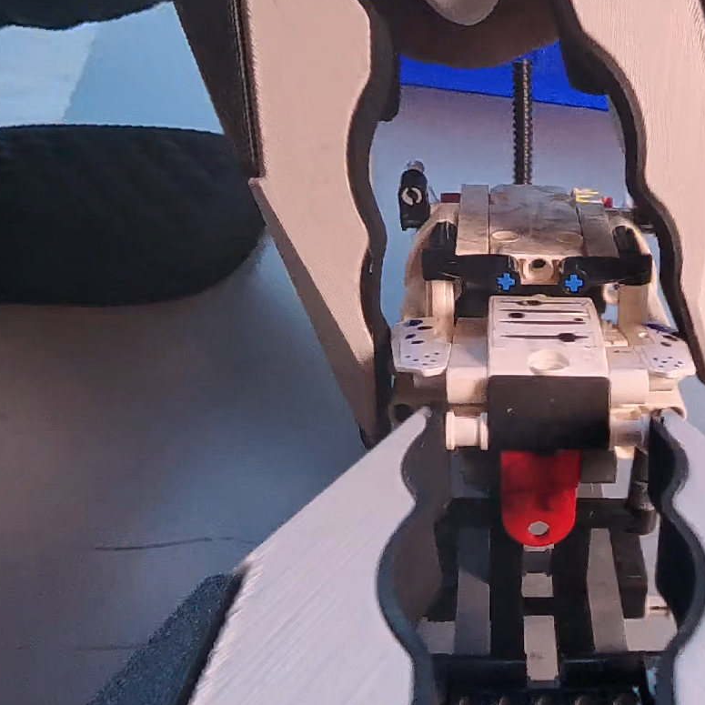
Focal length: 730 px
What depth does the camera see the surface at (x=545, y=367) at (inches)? 5.7 inches
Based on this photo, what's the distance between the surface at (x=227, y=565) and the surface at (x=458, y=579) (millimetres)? 109 millimetres
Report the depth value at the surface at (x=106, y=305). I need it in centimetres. 36.9 centimetres
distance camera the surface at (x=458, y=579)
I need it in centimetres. 16.5 centimetres
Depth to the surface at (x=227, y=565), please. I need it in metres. 0.252 metres
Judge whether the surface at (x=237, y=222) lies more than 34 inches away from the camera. No
